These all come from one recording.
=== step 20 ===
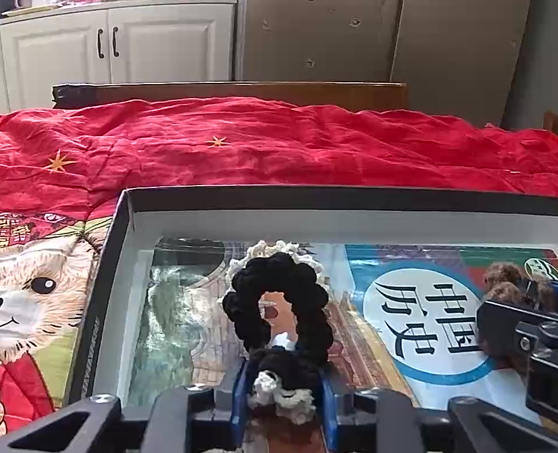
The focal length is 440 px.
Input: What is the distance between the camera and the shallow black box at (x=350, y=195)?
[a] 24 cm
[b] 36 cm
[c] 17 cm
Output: a
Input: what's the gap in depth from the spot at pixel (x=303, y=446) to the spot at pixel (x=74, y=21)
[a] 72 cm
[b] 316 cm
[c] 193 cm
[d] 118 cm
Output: d
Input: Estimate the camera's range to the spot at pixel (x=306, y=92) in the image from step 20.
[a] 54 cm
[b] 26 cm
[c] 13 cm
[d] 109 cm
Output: a
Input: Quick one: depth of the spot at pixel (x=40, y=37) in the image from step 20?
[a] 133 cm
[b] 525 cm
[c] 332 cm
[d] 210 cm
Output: a
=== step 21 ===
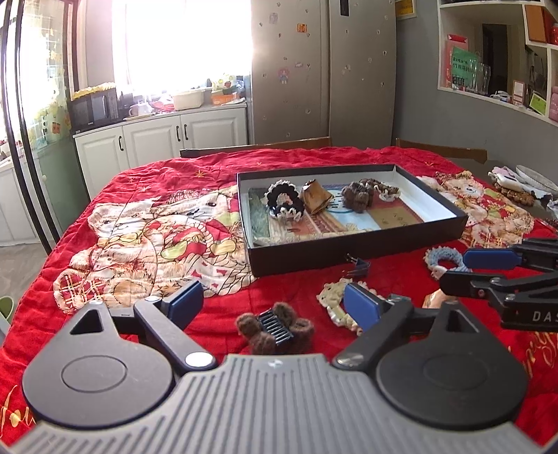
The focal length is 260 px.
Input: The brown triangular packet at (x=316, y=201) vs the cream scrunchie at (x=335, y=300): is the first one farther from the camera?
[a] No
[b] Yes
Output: b
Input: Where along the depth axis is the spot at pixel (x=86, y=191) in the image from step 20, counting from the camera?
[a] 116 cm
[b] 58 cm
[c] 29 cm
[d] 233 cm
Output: c
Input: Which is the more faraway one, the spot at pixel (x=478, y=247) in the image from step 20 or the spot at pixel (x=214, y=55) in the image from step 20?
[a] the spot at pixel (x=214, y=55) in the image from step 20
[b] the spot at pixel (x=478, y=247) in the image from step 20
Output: a
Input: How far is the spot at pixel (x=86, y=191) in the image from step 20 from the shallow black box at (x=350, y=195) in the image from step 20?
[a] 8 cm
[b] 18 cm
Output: b
